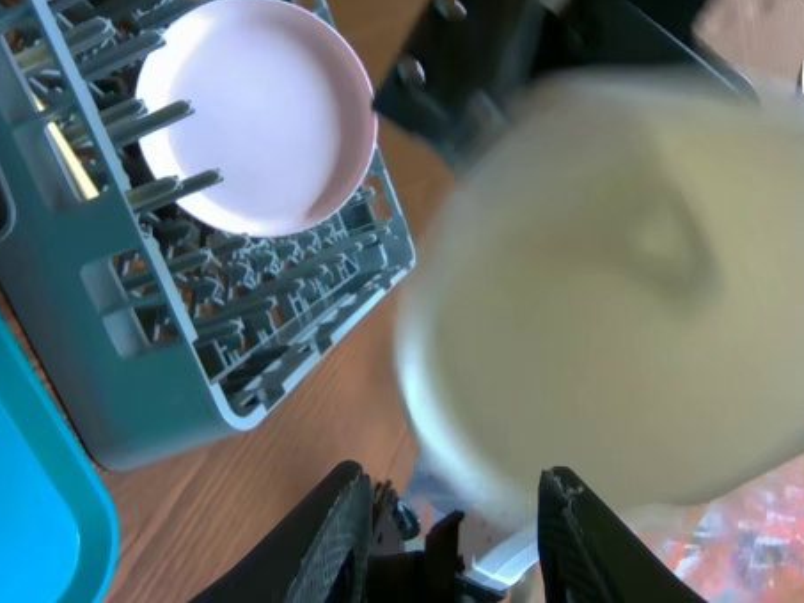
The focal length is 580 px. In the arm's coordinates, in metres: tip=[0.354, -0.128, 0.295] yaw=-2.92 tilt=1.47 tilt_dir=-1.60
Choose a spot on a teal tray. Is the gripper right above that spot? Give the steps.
Teal tray: pixel (2, 525)
Spot straight below the gripper: left of the image
Error right in the image ≈ 0.105 m
Error up in the image ≈ 0.094 m
Image right, in the arm's axes = (cos(yaw), sin(yaw)) = (cos(-2.92), sin(-2.92)) = (-0.976, -0.220)
Image up, in the arm's axes = (-sin(yaw), cos(yaw)) = (0.220, -0.976)
Move = error right × image right + error up × image up = 0.105 × (-0.976, -0.220) + 0.094 × (0.220, -0.976) = (-0.082, -0.115) m
Target = tip + move = (0.354, -0.128) + (-0.082, -0.115) = (0.272, -0.243) m
Distance to move = √((-0.082)² + (-0.115)²) = 0.141 m
Lined up (within 0.02 m)? 0.141 ≥ 0.02, so no
